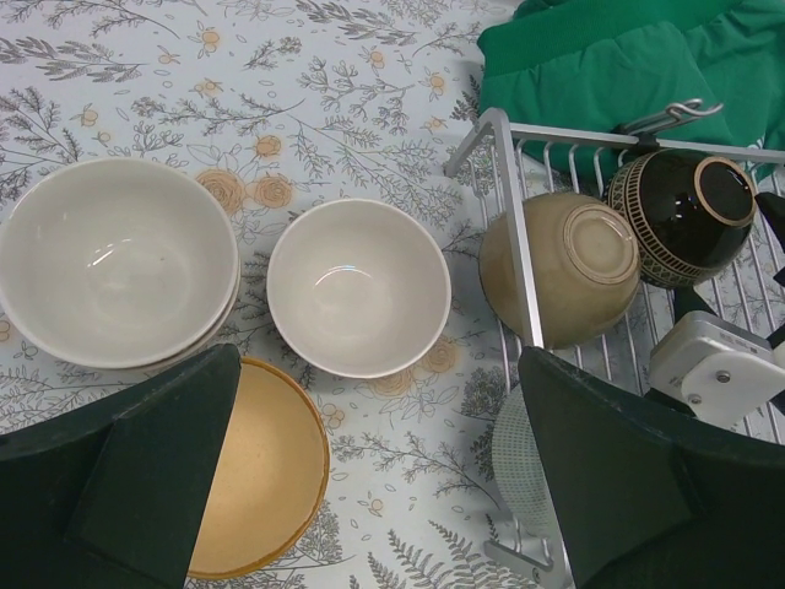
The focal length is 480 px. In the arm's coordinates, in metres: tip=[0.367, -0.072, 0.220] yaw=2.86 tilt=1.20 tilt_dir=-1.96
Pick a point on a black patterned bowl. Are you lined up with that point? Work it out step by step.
Black patterned bowl: at (685, 201)
Where the gripper would land, going straight down: (308, 410)
Offset right in the picture: about 0.240 m
Offset up in the picture: about 0.136 m
Picture right, in the arm's axes = (cos(yaw), sin(yaw)) = (cos(2.86), sin(2.86)) = (-0.961, 0.278)
Picture up, in the arm's axes = (-sin(yaw), cos(yaw)) = (-0.278, -0.961)
Move = offset right * picture right + offset up * picture up = 0.240 * (-0.961, 0.278) + 0.136 * (-0.278, -0.961) = (-0.268, -0.064) m
Goal = tip + move = (0.367, -0.072) + (-0.268, -0.064) = (0.099, -0.136) m
Distance to move = sqrt((-0.268)^2 + (-0.064)^2) = 0.276 m
Lined up (within 0.02 m)? 0.276 >= 0.02, so no
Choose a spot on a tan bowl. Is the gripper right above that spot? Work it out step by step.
Tan bowl: at (265, 497)
Where the gripper would land, going straight down: (308, 410)
Offset right in the picture: about -0.026 m
Offset up in the picture: about -0.053 m
Picture right, in the arm's axes = (cos(yaw), sin(yaw)) = (cos(2.86), sin(2.86)) = (-0.961, 0.278)
Picture up, in the arm's axes = (-sin(yaw), cos(yaw)) = (-0.278, -0.961)
Move = offset right * picture right + offset up * picture up = -0.026 * (-0.961, 0.278) + (-0.053) * (-0.278, -0.961) = (0.040, 0.044) m
Goal = tip + move = (0.367, -0.072) + (0.040, 0.044) = (0.407, -0.028) m
Distance to move = sqrt(0.040^2 + 0.044^2) = 0.059 m
Lined up (within 0.02 m)? 0.059 >= 0.02, so no
